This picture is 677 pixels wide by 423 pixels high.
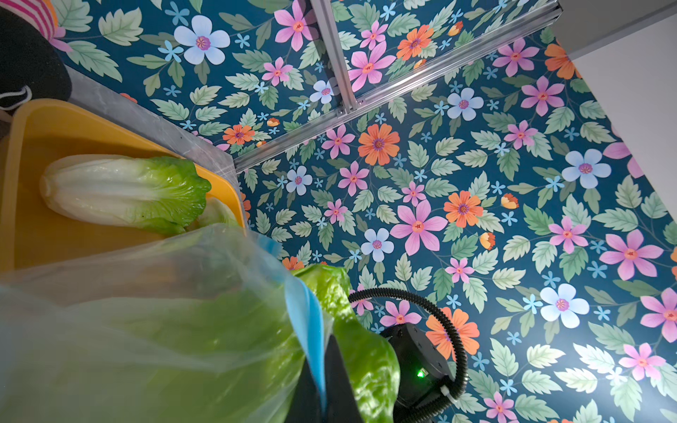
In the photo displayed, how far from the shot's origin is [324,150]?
0.739m

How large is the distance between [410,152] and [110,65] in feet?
2.186

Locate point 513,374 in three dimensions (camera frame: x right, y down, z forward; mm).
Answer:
(439, 355, 553)

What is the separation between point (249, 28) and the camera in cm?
42.1

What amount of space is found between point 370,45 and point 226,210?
0.464 meters

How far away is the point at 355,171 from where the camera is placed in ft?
2.319

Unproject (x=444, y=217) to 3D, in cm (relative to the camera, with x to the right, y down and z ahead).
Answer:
(31.5, 1.0, 63.2)

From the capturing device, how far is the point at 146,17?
1.170 feet

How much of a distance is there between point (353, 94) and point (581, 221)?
2.032ft

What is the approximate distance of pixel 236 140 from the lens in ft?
2.270

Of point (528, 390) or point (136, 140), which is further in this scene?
point (528, 390)

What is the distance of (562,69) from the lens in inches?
23.48

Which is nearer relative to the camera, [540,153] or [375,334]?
[375,334]

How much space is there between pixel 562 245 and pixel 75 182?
898mm

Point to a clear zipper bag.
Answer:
[154,285]

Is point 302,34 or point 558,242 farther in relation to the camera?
point 558,242

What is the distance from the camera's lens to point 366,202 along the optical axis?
0.690 meters

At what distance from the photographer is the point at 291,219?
743 millimetres
